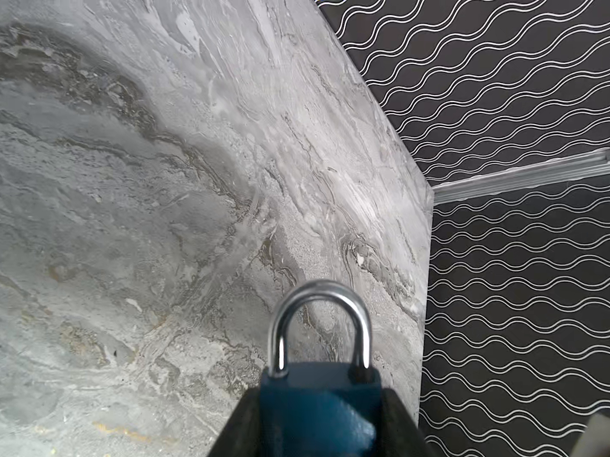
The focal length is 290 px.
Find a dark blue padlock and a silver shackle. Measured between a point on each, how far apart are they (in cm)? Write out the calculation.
Dark blue padlock: pixel (318, 398), depth ≈ 8.0 cm
Silver shackle: pixel (316, 290), depth ≈ 8.6 cm
Difference in the image plane ≈ 2.7 cm
Depth difference = 8.6 - 8.0 = 0.6 cm
Straight-line distance = √(difference in the image plane² + depth difference²) = √(2.7² + 0.6²) = 2.8 cm
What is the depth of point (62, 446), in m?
0.189
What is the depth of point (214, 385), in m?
0.271
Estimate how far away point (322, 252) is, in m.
0.407
